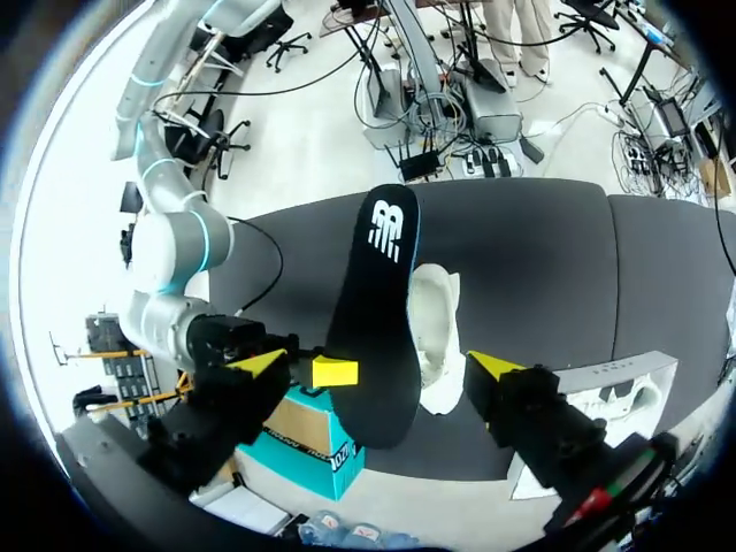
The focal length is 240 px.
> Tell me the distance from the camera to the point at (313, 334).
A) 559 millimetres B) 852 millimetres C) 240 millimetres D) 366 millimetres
A
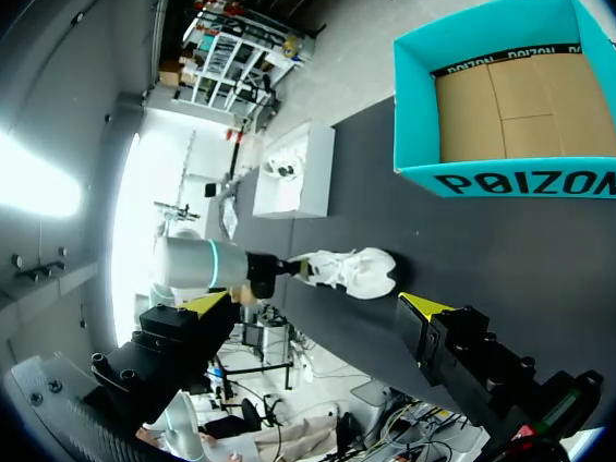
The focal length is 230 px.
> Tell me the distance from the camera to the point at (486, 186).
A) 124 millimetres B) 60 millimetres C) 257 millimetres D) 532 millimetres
C
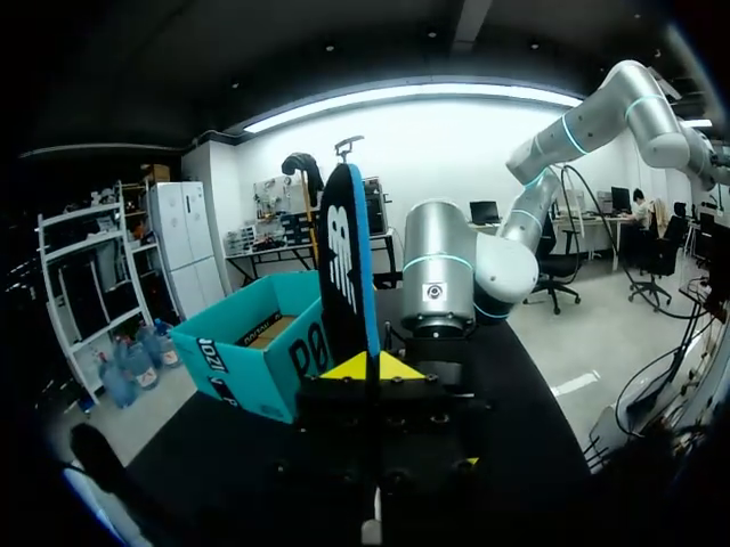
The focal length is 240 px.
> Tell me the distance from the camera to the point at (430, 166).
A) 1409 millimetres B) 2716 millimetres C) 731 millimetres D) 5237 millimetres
B
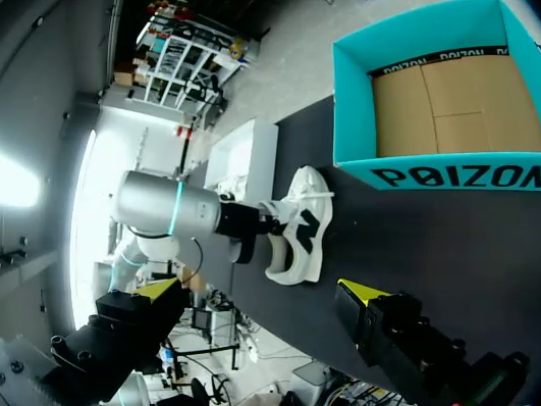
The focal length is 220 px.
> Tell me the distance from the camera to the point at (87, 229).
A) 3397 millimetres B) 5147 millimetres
A
